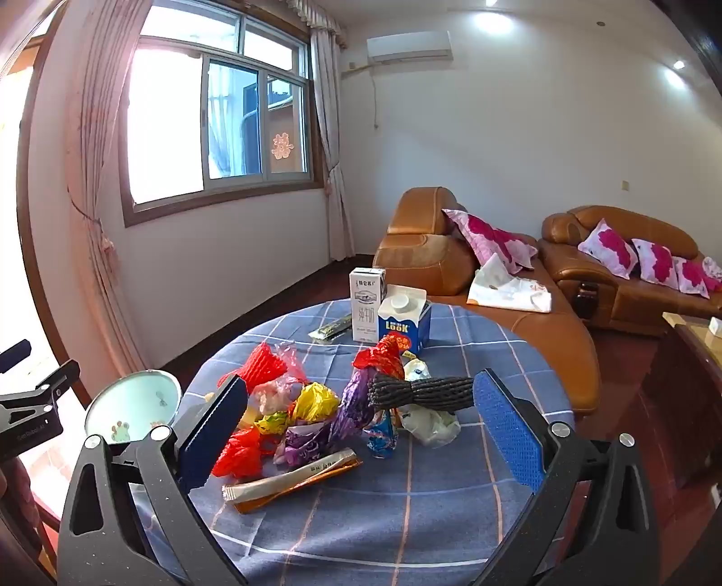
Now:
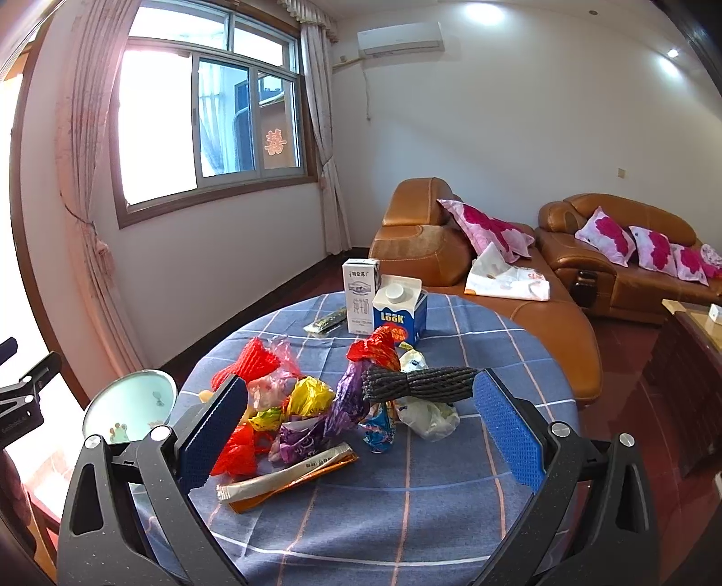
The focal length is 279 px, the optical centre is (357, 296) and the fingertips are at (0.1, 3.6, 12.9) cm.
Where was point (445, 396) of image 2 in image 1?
[447, 405]
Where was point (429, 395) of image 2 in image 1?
[432, 403]
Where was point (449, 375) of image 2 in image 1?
[452, 384]
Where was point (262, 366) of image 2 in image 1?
[269, 371]
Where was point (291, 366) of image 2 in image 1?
[297, 371]
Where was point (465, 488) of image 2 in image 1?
[463, 494]
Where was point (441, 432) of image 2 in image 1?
[442, 439]
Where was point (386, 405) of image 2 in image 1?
[389, 412]
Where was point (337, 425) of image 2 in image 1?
[342, 430]
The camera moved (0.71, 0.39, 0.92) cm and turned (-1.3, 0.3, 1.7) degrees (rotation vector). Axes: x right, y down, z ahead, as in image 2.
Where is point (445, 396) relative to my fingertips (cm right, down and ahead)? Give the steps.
Same point in image 1: (447, 405)
Lens distortion: small
Without the rotation = (447, 405) rotated by (1.3, -0.3, -1.7) degrees = (448, 395)
Shift in x = 448 - 445 = 3 px, too small to triangulate
Estimated depth ≈ 26.2 cm
Right of the camera ≈ 9.0 cm
Down from the camera ≈ 10.3 cm
Offset = (right, down, depth) - fingertips = (9.0, 10.3, 26.2) - (0.1, 3.6, 12.9) = (8.9, 6.7, 13.3) cm
Would closing now pinch that exact spot? no
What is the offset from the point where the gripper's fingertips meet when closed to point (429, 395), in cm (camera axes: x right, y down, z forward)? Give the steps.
Same point in image 1: (432, 403)
Lens distortion: small
Without the rotation = (432, 403) rotated by (1.3, -0.3, -1.7) degrees = (433, 393)
Shift in x = 433 - 429 = 4 px, too small to triangulate
Estimated depth ≈ 26.2 cm
Right of the camera ≈ 7.3 cm
Down from the camera ≈ 10.0 cm
Offset = (right, down, depth) - fingertips = (7.3, 10.0, 26.2) - (0.1, 3.6, 12.9) = (7.2, 6.4, 13.3) cm
Would closing now pinch that exact spot? no
